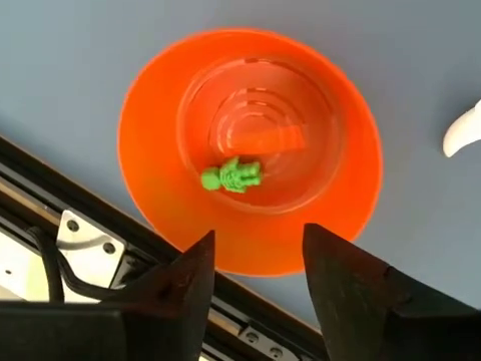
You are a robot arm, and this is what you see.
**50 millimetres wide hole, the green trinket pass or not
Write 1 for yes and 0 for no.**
1

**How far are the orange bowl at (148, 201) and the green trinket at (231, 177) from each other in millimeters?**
47 millimetres

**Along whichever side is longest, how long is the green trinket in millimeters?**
34 millimetres

